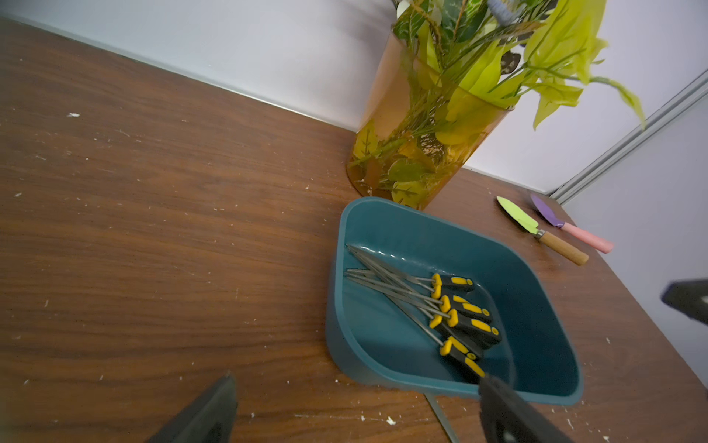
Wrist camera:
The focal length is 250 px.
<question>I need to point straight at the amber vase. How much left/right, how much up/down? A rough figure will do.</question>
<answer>right by 8 centimetres / up by 7 centimetres</answer>
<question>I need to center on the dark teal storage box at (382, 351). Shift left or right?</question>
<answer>right</answer>
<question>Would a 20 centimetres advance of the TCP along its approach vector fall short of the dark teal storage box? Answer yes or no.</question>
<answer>no</answer>
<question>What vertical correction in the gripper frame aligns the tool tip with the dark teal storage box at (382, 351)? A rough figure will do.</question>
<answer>down by 10 centimetres</answer>
